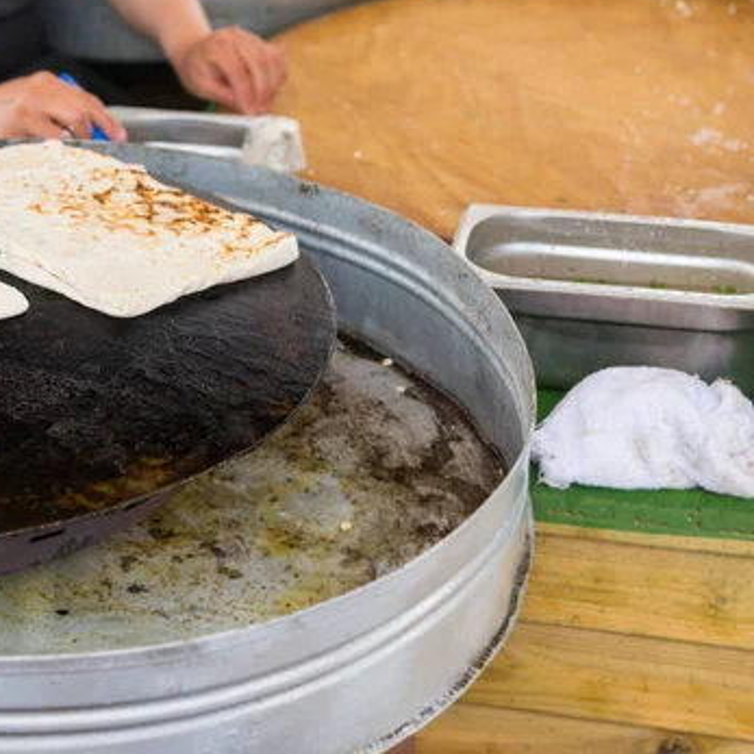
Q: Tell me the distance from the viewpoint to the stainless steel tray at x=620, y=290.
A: 1.452 m
